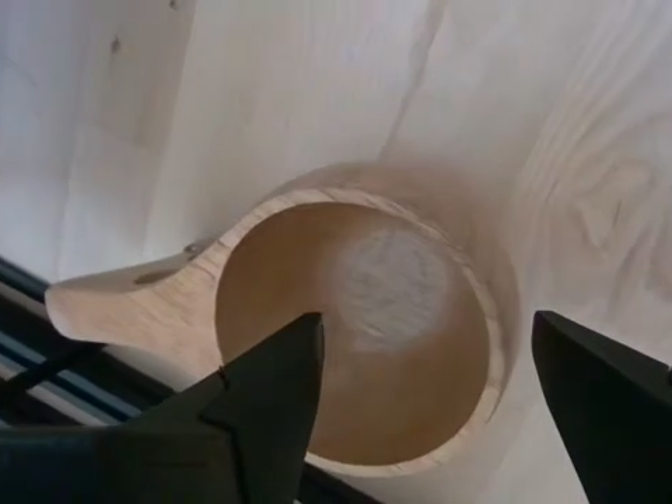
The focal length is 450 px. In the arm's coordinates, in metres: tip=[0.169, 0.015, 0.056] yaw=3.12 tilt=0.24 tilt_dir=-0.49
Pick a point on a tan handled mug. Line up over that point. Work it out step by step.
Tan handled mug: pixel (342, 329)
Going straight down, the gripper lands at: (453, 265)
Offset right in the picture ~ -0.042 m
Offset up in the picture ~ -0.027 m
Picture right, in the arm's axes = (cos(yaw), sin(yaw)) = (cos(3.12), sin(3.12)) = (-1.000, 0.022)
Picture up, in the arm's axes = (-sin(yaw), cos(yaw)) = (-0.022, -1.000)
Move = offset right * picture right + offset up * picture up = -0.042 * (-1.000, 0.022) + (-0.027) * (-0.022, -1.000) = (0.043, 0.026) m
Goal = tip + move = (0.169, 0.015) + (0.043, 0.026) = (0.212, 0.041) m
Distance to move = sqrt(0.043**2 + 0.026**2) = 0.050 m
Already lined up (within 0.02 m)? 0.050 >= 0.02, so no
